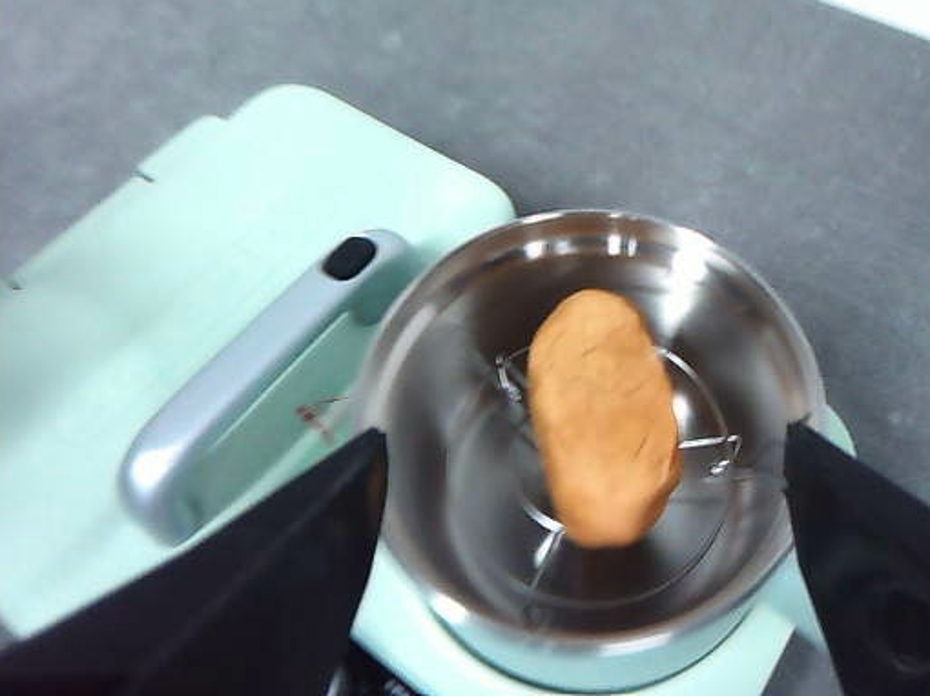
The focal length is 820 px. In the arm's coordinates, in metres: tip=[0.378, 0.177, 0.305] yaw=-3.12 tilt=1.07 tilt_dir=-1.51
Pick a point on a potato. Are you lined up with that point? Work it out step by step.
Potato: at (604, 414)
Where the gripper would land if lowered straight down: below the image
Error right in the image ≈ -0.001 m
Error up in the image ≈ 0.078 m
Image right, in the arm's axes = (cos(yaw), sin(yaw)) = (cos(-3.12), sin(-3.12)) = (-1.000, -0.022)
Image up, in the arm's axes = (-sin(yaw), cos(yaw)) = (0.022, -1.000)
Move = error right · image right + error up · image up = -0.001 · (-1.000, -0.022) + 0.078 · (0.022, -1.000) = (0.003, -0.078) m
New position = tip + move = (0.378, 0.177) + (0.003, -0.078) = (0.381, 0.099) m
Length of the move = √(0.003² + (-0.078)²) = 0.078 m
Lined up (within 0.02 m)? 0.078 ≥ 0.02, so no
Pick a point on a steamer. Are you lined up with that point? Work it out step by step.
Steamer: at (715, 314)
Where the gripper would land if lowered straight down: below the image
Error right in the image ≈ 0.040 m
Error up in the image ≈ 0.118 m
Image right, in the arm's axes = (cos(yaw), sin(yaw)) = (cos(-3.12), sin(-3.12)) = (-1.000, -0.022)
Image up, in the arm's axes = (-sin(yaw), cos(yaw)) = (0.022, -1.000)
Move = error right · image right + error up · image up = 0.040 · (-1.000, -0.022) + 0.118 · (0.022, -1.000) = (-0.037, -0.119) m
New position = tip + move = (0.378, 0.177) + (-0.037, -0.119) = (0.341, 0.058) m
Length of the move = √((-0.037)² + (-0.119)²) = 0.125 m
Lined up (within 0.02 m)? 0.125 ≥ 0.02, so no
